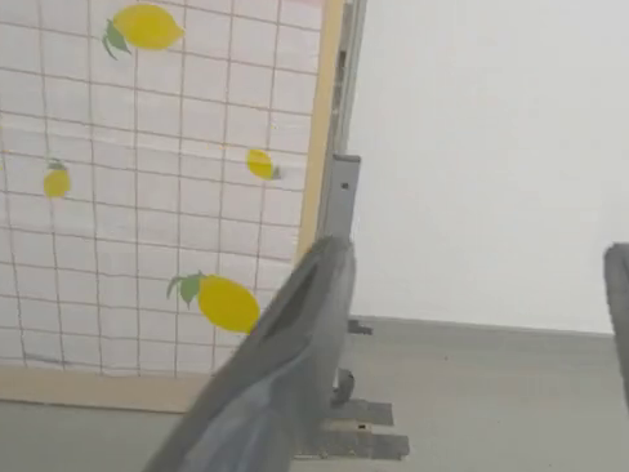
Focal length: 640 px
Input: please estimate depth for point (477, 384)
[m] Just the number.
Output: 1.090
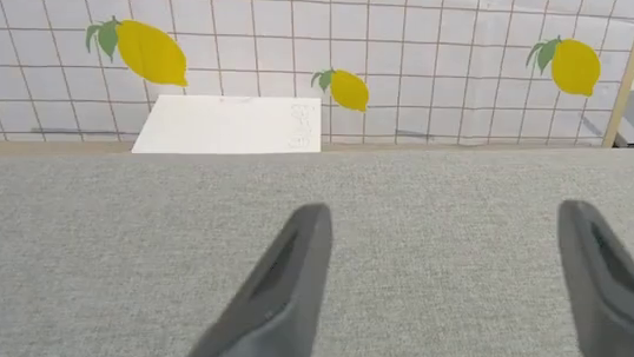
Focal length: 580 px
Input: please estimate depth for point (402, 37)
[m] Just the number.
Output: 0.796
